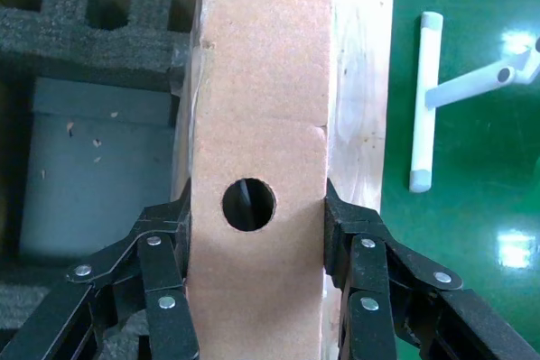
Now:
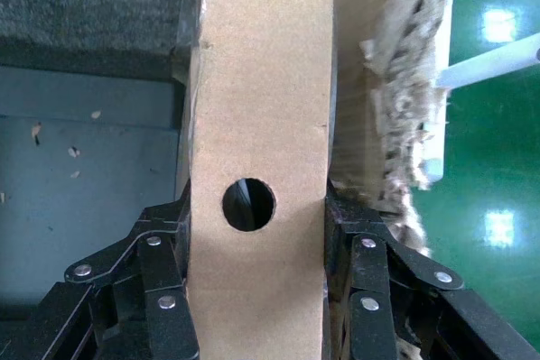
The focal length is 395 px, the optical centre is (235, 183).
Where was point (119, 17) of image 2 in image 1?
[132, 46]
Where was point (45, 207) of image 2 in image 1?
[74, 182]
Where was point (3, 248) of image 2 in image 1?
[41, 212]
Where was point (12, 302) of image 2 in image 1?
[46, 253]
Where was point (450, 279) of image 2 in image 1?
on the gripper
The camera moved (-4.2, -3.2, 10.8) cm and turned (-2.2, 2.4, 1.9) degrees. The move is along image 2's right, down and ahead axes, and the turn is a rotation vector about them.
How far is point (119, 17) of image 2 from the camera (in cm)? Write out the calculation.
In image 1: (132, 46)
Lens distortion: small
With the camera's turn undone = (132, 46) rotated by (2.2, -2.4, -1.9) degrees = (108, 31)
Disparity in y = 31 − 17 = 14 px
Pixels from centre = 31 − 183 = -152 px
Depth = (focal length × move down − pixels from centre × move ahead) ÷ disparity = (395 × (-3.2) − (-152) × 10.8) ÷ 14 = (-1264 − (-1641.6)) ÷ 14 = 377.6 ÷ 14 = 27.0 cm
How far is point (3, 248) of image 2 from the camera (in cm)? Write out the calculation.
In image 1: (41, 212)
Lens distortion: small
With the camera's turn undone = (41, 212) rotated by (2.2, -2.4, -1.9) degrees = (21, 204)
Disparity in y = 204 − 248 = -44 px
Pixels from centre = 204 − 183 = 21 px
Depth = (focal length × move down − pixels from centre × move ahead) ÷ disparity = (395 × (-3.2) − 21 × 10.8) ÷ (-44) = (-1264 − 226.8) ÷ (-44) = -1490.8 ÷ (-44) = 33.9 cm
